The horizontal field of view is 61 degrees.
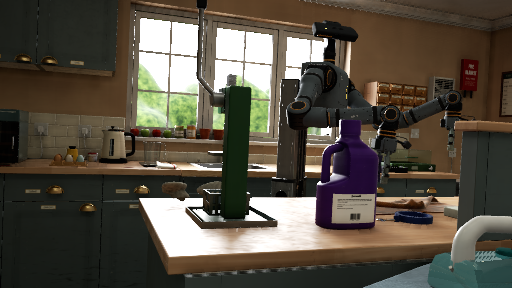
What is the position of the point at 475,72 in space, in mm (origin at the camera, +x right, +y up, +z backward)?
(2068, 674, -4071)

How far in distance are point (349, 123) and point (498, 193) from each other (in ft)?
1.33

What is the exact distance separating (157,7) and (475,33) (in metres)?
2.96

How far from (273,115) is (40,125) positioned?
1727 millimetres

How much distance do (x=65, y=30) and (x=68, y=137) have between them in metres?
0.73

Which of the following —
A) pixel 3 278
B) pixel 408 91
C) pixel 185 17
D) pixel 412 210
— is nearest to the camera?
pixel 412 210

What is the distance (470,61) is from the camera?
4046 mm

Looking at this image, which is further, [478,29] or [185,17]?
[478,29]

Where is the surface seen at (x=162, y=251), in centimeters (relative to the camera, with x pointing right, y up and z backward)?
(-19.1, -22.0, -88.5)

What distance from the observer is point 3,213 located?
2.34 metres

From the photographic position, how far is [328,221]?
1.11 m

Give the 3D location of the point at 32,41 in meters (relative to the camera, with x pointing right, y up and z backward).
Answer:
(-1.329, 0.609, -2.568)

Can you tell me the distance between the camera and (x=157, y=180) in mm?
2590

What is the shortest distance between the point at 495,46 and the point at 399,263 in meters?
3.90

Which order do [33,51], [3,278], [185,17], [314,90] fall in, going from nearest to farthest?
[314,90], [3,278], [33,51], [185,17]

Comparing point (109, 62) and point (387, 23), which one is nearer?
point (109, 62)

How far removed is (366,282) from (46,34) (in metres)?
2.43

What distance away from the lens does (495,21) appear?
4.05 metres

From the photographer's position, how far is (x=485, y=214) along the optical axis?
3.498 ft

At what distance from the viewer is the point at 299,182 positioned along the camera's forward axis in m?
2.09

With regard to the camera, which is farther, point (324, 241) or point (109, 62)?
point (109, 62)

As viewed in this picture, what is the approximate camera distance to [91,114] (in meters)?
2.99

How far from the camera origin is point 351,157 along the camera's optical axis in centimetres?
111.1
